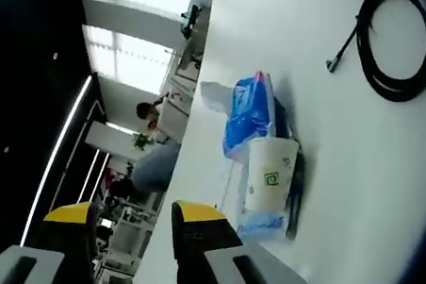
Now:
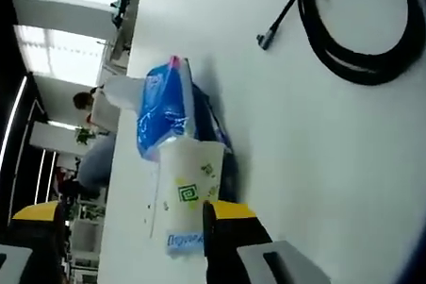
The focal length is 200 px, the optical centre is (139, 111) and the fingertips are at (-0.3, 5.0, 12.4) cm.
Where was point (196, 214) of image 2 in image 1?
[276, 197]
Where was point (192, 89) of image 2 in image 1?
[274, 100]
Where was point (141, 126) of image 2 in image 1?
[230, 127]
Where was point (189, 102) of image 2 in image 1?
[272, 110]
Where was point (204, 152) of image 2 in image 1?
[285, 147]
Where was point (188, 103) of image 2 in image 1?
[271, 110]
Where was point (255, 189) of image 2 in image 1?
[318, 183]
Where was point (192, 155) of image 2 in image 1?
[276, 149]
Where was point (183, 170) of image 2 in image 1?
[269, 160]
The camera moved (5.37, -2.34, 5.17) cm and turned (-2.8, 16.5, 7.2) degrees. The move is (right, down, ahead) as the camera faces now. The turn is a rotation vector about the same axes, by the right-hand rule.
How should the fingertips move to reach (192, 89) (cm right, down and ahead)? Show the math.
Match in image 1: (274, 100)
Lens distortion: too large to triangulate
Depth: about 25.4 cm
Right of the camera: about 7.0 cm
Down from the camera: about -2.9 cm
Offset = (right, down, depth) - fingertips = (7.0, -2.9, 25.4) - (-0.3, 5.0, 12.4) = (7.3, -7.9, 13.0) cm
Is that point where the fingertips would close? no
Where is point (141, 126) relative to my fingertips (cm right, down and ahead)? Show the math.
Match in image 1: (230, 127)
Lens distortion: too large to triangulate
Depth: about 26.4 cm
Right of the camera: about 0.4 cm
Down from the camera: about 2.1 cm
Offset = (right, down, depth) - fingertips = (0.4, 2.1, 26.4) - (-0.3, 5.0, 12.4) = (0.7, -2.9, 14.0) cm
Is that point where the fingertips would close? no
